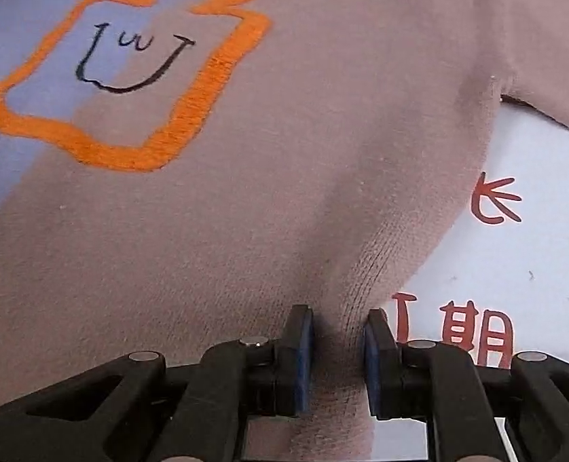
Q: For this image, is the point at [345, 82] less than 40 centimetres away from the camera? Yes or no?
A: Yes.
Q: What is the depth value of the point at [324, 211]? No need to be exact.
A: About 19 centimetres.
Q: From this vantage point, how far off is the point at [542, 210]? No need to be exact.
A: About 19 centimetres.
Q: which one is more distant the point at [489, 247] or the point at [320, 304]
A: The point at [489, 247].
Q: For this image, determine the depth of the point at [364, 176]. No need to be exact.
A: About 19 centimetres.
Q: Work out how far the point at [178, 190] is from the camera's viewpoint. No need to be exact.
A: About 20 centimetres.
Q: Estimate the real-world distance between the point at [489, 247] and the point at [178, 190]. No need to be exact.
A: About 13 centimetres.
